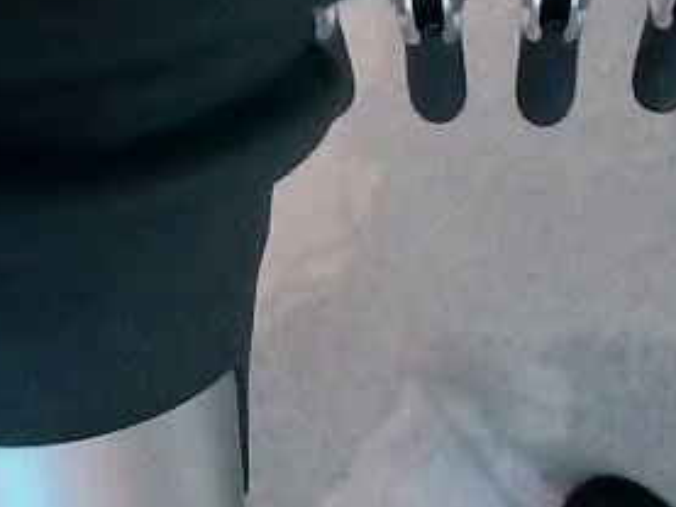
Need depth of pixel 440,76 from the camera. Answer in millimeters. No need to be exact.
187 mm

Guess how far pixel 599,123 is from the lens. Answer in millimeters. No need to be exact.
504 mm

At what distance from the camera does pixel 108,432 appear (millimeters)? No need to be exact.
91 mm

Guess how far pixel 525,322 is from the lens. Answer in millimeters. No need to be exact.
494 mm

What's farther from the viewpoint: pixel 416,374 or pixel 215,439?
pixel 416,374

